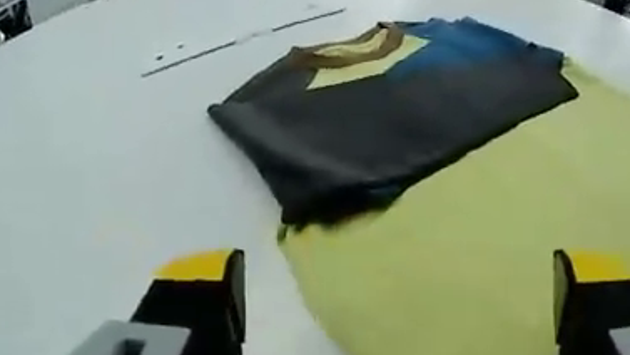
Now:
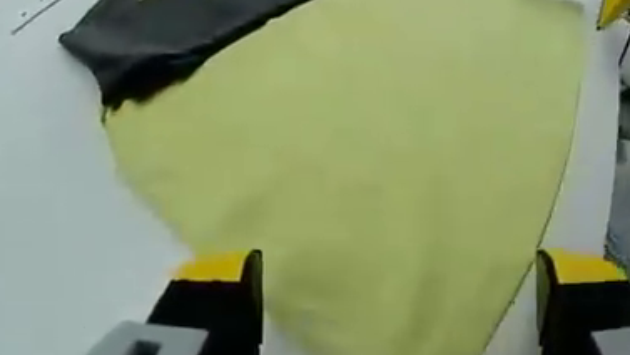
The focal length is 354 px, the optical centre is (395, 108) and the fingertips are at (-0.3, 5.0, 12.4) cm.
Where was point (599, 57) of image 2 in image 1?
out of view
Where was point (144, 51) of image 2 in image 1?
[330, 167]
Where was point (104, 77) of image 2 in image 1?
[284, 189]
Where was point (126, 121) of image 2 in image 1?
[312, 248]
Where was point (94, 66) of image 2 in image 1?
[261, 163]
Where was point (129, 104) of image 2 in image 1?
[316, 229]
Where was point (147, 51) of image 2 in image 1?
[336, 169]
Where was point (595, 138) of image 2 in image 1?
out of view
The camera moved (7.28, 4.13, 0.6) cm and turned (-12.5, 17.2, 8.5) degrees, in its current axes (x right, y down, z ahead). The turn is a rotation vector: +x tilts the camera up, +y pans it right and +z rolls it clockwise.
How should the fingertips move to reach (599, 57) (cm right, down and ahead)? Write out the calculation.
In image 1: out of view, so can't triangulate
Depth: about 27.8 cm
Right of the camera: about 18.3 cm
Down from the camera: about -4.6 cm
From the fingertips = (right, down, depth) - fingertips = (18.3, -4.6, 27.8) - (-0.3, 5.0, 12.4) = (18.6, -9.6, 15.4) cm
Between the fingers? no
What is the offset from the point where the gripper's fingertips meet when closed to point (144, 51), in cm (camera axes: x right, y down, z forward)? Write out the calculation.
In image 1: (330, 167)
Lens distortion: too large to triangulate
Depth: about 20.1 cm
Right of the camera: about -17.7 cm
Down from the camera: about -4.0 cm
From the fingertips = (right, down, depth) - fingertips = (-17.7, -4.0, 20.1) - (-0.3, 5.0, 12.4) = (-17.4, -9.0, 7.7) cm
Between the fingers? no
